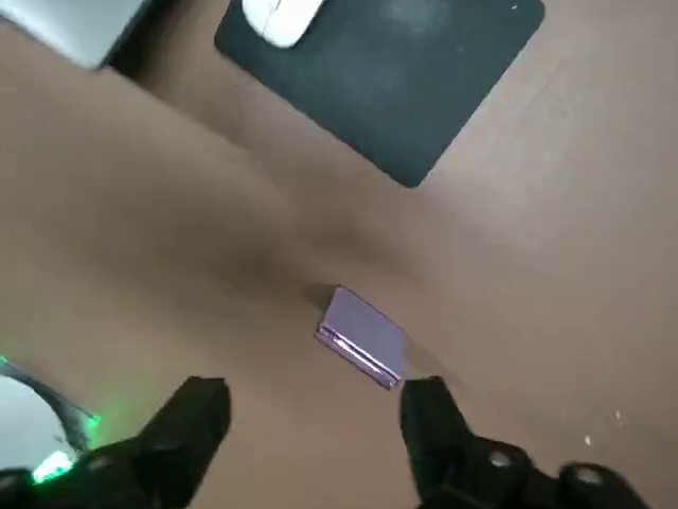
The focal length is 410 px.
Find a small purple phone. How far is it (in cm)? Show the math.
Location: (354, 329)
Edge pixels: (327, 310), (404, 365)
Span in the image = √((404 - 327)² + (365 - 310)²) = 95 px
True span ≈ 7.3 cm
Depth = focal length · true span / span in the image = 410 · 7.3 / 95 = 31.5 cm
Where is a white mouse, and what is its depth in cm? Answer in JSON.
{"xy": [281, 21], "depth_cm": 30.4}
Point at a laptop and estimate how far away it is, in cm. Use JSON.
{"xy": [83, 29], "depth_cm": 26.6}
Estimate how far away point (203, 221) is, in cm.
38.7
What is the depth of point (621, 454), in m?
0.398
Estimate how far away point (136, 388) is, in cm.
46.3
